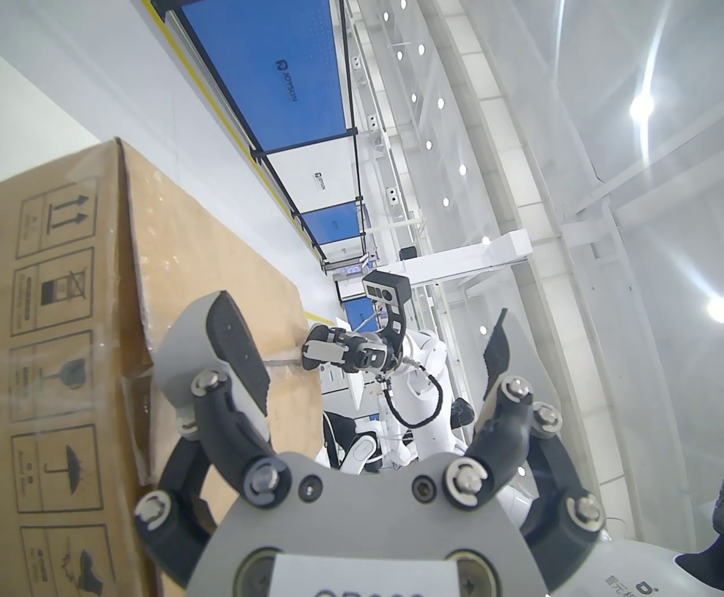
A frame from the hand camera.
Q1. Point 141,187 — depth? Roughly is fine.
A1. 0.13 metres or so.

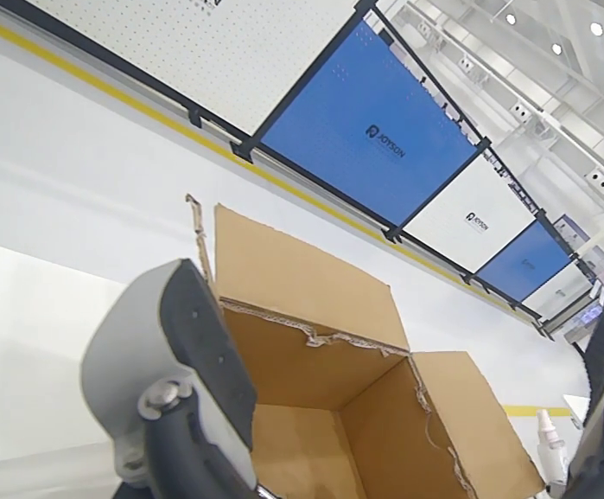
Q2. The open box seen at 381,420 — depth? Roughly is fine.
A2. 0.56 metres or so.

